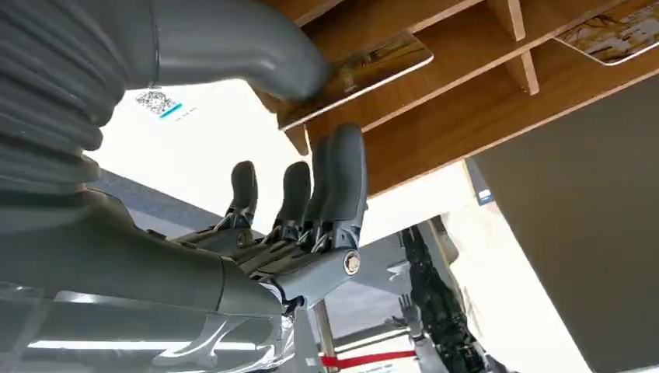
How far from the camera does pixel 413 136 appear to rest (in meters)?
0.166

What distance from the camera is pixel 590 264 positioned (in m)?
0.217

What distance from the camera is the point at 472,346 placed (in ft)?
6.320

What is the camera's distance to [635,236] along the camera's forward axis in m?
0.214

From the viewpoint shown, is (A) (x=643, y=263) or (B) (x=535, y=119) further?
(A) (x=643, y=263)

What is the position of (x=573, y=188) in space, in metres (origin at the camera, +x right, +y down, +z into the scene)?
(0.184, 0.000, 0.252)

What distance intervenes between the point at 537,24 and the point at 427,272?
2.008 metres

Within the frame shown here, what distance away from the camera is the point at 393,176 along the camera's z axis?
0.535 ft

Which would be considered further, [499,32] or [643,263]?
[643,263]

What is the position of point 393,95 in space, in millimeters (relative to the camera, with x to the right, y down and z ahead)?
(28, -41, 148)

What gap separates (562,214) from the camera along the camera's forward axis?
0.800ft

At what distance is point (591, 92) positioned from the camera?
137 millimetres

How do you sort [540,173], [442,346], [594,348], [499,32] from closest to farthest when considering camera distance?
[499,32] < [594,348] < [540,173] < [442,346]

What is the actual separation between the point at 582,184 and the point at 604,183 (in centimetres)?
1.3

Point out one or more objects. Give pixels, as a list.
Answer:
- card (365,67)

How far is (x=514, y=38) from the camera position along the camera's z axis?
130 millimetres

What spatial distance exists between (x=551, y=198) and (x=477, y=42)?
0.567 ft

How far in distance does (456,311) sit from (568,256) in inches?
77.30
